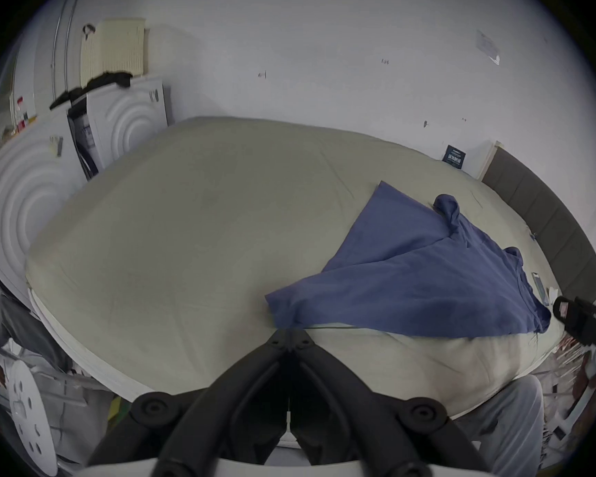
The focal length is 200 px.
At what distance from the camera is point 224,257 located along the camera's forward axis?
0.25 metres

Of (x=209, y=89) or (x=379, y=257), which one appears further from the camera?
(x=209, y=89)

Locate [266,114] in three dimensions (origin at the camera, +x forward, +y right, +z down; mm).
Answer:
(970, -174, -715)

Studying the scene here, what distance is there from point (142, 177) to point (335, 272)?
0.53 metres

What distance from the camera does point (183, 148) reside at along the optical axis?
527 millimetres

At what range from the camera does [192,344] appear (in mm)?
163

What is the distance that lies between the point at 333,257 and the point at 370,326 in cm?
10.7

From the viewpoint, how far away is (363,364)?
0.17 m

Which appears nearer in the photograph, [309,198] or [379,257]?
[379,257]

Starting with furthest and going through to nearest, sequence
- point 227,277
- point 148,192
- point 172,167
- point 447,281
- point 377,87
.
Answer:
1. point 377,87
2. point 172,167
3. point 148,192
4. point 447,281
5. point 227,277

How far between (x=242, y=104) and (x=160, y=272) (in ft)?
3.60

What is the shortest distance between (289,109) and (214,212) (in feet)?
3.06

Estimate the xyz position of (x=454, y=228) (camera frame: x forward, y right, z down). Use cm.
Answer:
(34.0, 34.5, -2.8)

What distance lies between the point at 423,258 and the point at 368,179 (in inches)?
10.71

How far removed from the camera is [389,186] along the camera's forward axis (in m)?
0.45

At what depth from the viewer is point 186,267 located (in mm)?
230

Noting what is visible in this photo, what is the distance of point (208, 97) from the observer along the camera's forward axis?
2.938ft

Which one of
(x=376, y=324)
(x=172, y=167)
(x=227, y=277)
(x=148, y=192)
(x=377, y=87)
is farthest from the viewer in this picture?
(x=377, y=87)

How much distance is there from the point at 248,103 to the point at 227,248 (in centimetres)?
105.1

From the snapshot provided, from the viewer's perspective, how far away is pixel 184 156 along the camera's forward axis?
0.48 metres

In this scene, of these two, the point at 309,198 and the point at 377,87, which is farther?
the point at 377,87

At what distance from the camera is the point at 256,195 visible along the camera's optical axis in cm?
36.4

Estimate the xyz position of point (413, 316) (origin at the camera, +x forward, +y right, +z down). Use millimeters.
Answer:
(212, 152, 99)
